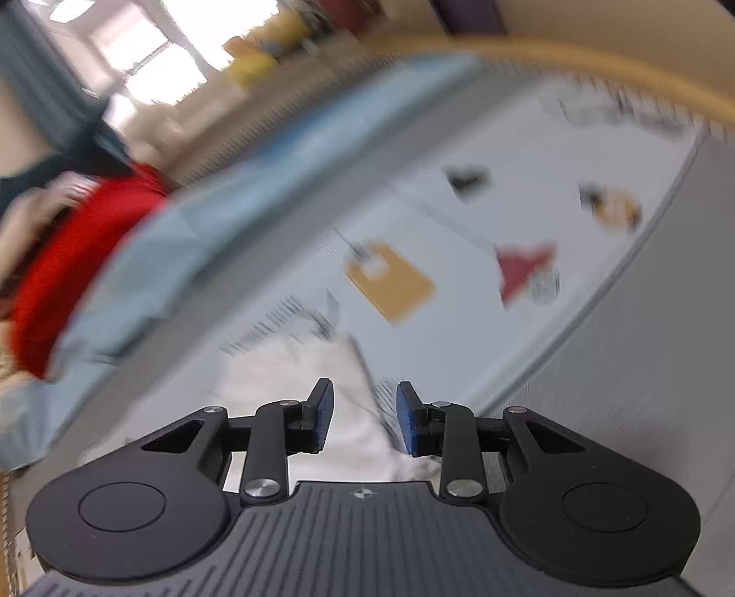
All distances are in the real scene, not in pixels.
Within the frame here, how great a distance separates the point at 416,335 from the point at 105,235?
60.8 centimetres

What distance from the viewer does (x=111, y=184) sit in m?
0.608

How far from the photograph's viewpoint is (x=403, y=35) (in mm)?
909

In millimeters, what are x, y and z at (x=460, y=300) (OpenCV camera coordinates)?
(81, -7, 293)

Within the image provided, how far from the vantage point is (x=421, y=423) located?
91mm

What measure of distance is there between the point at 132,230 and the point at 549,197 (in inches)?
27.03

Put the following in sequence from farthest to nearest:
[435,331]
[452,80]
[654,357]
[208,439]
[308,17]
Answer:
1. [308,17]
2. [452,80]
3. [435,331]
4. [654,357]
5. [208,439]

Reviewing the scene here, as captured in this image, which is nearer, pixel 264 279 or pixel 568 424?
pixel 568 424

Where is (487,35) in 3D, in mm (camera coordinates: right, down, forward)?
(340, -775, 704)

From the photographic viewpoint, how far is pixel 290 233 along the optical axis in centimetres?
48.4

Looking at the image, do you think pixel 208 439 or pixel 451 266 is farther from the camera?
pixel 451 266

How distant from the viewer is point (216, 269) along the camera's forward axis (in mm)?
527

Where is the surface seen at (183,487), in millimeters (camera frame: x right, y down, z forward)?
(-33, 32, 49)

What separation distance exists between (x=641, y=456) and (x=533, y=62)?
2.206 feet

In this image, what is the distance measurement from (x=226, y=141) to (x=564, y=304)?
3.497 feet

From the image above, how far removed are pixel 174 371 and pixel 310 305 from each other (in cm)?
23.4

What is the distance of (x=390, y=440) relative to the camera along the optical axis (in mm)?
248

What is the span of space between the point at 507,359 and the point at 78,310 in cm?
76.0

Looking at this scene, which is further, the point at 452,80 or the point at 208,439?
the point at 452,80

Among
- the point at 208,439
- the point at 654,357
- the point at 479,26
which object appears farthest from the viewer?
the point at 479,26

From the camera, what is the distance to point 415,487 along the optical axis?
0.055 metres

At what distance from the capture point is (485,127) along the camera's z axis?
43.8 centimetres

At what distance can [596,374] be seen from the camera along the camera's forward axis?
20.3cm
